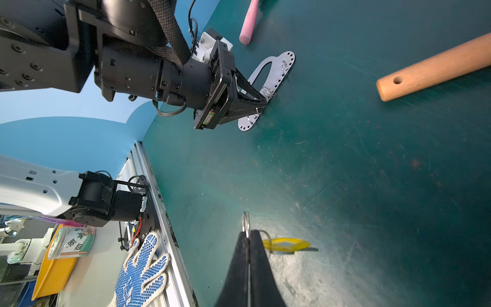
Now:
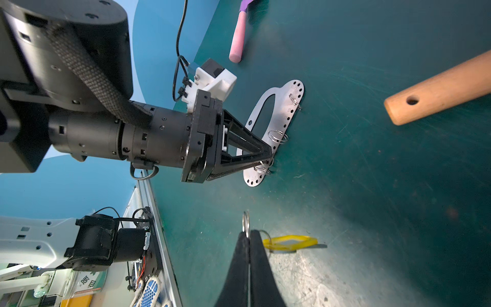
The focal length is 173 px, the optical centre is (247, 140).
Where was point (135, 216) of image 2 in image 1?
[131, 182]
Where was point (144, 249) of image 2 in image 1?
[141, 211]
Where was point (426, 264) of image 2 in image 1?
[392, 199]
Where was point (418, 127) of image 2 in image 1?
[399, 104]
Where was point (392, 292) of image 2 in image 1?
[366, 221]
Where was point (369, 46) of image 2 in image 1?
[368, 39]
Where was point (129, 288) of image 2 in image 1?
[121, 248]
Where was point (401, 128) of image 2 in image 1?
[386, 104]
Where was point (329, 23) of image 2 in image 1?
[336, 16]
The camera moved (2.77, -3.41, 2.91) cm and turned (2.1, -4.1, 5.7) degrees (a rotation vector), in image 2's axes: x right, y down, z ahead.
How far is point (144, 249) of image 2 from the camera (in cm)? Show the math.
Match in image 1: (141, 211)
Lens distortion: small, but non-square pixels can throw off triangulation
Estimated depth ≈ 39.3 cm
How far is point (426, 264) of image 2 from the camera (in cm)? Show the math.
Match in image 1: (392, 199)
Lens distortion: small, but non-square pixels can throw off triangulation
Estimated depth ≈ 11.1 cm
